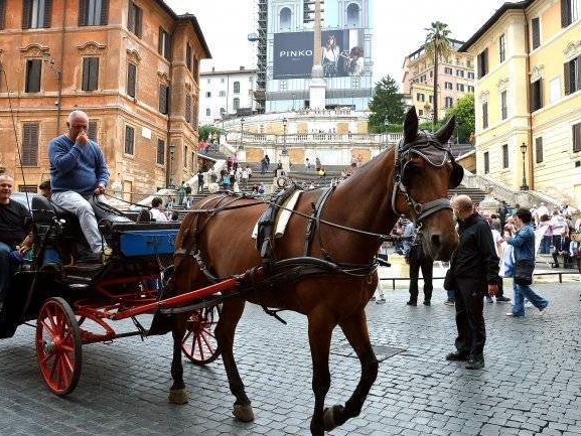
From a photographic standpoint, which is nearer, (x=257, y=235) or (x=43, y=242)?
(x=257, y=235)

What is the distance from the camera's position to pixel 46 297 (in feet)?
18.1

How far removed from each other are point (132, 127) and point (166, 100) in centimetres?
521

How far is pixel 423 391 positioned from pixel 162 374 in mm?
2611

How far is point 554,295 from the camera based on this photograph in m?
11.5

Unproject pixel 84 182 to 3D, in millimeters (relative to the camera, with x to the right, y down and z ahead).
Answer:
(-2197, -375, 5567)

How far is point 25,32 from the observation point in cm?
2955

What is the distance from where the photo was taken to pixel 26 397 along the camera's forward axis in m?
4.63

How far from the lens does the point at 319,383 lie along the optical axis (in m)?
3.45

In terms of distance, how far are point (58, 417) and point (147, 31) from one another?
1199 inches

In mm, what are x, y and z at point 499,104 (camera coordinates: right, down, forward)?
(14471, -7860, 35757)

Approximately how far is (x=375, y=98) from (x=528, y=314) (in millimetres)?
67138

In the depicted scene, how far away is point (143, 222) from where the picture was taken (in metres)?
5.61

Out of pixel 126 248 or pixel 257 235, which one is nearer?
pixel 257 235

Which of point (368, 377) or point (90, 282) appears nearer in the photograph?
point (368, 377)

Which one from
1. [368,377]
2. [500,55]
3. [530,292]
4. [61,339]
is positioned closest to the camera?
[368,377]

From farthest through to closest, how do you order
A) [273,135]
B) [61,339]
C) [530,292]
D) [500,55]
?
[273,135]
[500,55]
[530,292]
[61,339]

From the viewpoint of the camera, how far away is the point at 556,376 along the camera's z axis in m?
5.36

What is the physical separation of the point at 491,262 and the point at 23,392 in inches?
206

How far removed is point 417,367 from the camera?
5.74 metres

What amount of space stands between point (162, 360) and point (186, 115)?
31.7 m

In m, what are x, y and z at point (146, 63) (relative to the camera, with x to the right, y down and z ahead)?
(-8.53, -9.13, 30.94)

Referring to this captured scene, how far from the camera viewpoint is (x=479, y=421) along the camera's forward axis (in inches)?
163
